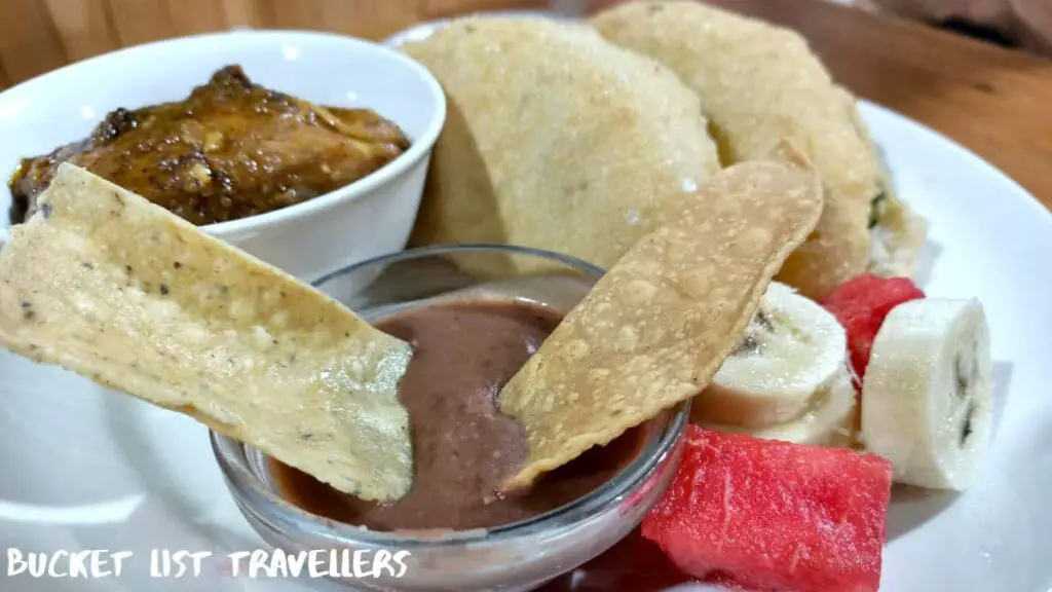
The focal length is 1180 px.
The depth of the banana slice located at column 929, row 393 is 21 cm.
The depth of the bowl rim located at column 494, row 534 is 18 cm.
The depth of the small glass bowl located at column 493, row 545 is 18 cm.
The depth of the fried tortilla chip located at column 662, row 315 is 21 cm.
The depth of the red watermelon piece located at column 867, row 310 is 24 cm.
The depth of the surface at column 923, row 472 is 22 cm.
